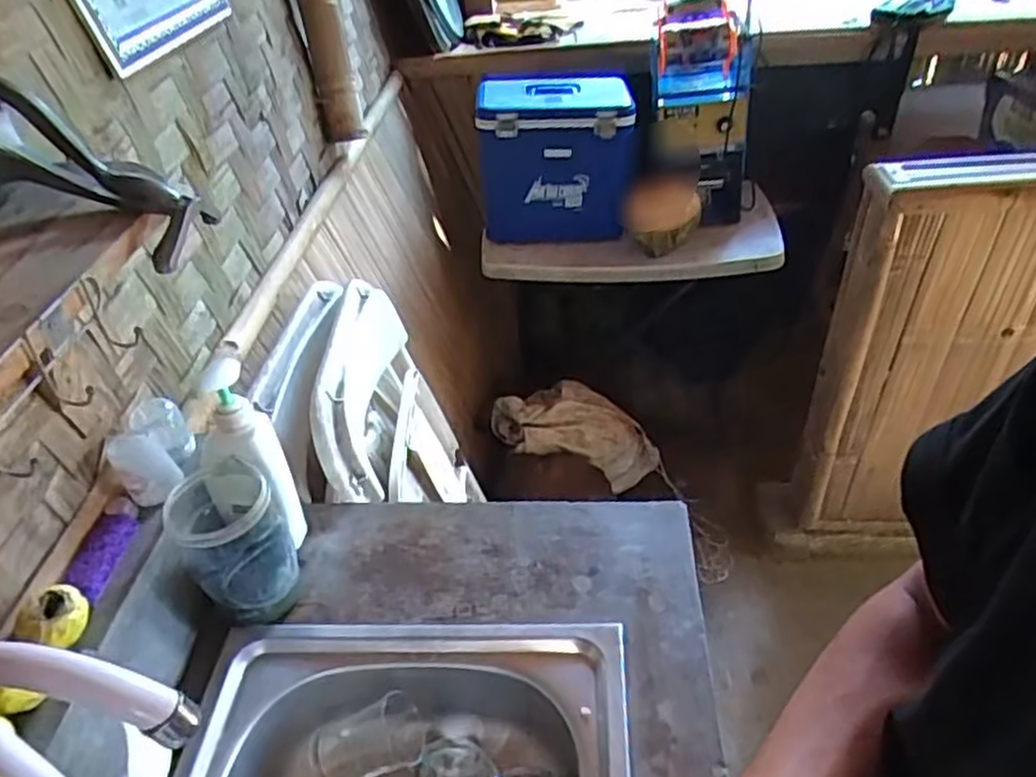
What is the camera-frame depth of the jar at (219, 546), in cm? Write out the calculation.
Opposite edges: (195, 471), (274, 620)
Actual size across the line of sight ≈ 17.3 cm
Size in the image = √((274 − 195)² + (620 − 471)²) = 169 px
Focal length ≈ 730 px
Depth = focal length × actual size ÷ size in the image = 730 × 17.3 ÷ 169 = 74.7 cm
